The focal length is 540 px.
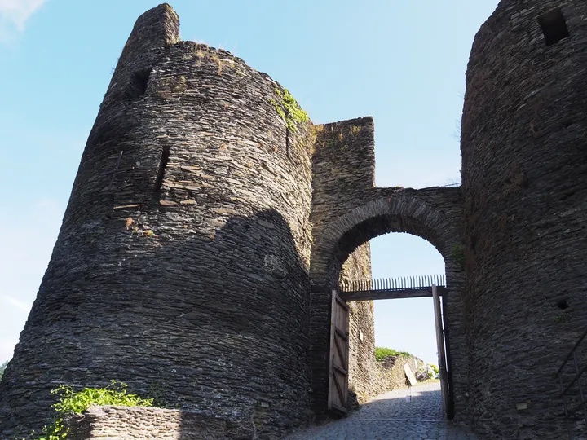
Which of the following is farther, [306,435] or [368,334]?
[368,334]

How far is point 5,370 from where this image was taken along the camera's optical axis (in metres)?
8.37

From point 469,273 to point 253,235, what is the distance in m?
3.88

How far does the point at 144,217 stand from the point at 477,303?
5647 millimetres

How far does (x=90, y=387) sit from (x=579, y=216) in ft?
23.0

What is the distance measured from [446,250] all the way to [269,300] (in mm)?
3626

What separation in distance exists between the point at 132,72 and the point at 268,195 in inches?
153

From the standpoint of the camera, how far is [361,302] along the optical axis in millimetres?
14398

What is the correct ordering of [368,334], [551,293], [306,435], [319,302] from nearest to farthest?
[551,293] < [306,435] < [319,302] < [368,334]

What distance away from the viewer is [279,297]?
9781mm

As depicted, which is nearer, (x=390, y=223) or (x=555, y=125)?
(x=555, y=125)

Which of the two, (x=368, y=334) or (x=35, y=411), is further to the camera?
(x=368, y=334)

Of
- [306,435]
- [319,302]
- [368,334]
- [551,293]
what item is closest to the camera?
[551,293]

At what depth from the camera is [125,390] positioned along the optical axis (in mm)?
7539

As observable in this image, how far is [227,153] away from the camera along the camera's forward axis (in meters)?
10.1

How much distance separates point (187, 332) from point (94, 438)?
238 centimetres

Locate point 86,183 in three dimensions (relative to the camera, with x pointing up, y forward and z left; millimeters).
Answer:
(667, 9859, 3814)

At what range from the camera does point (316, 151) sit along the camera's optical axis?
43.3 ft

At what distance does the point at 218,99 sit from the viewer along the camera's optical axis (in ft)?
34.5

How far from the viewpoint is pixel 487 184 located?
8.82m

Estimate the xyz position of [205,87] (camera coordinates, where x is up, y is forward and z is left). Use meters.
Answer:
(2.61, 10.56, 1.74)

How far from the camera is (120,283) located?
838 cm

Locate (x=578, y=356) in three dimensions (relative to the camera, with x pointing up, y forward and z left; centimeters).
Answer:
(-161, 632, -336)
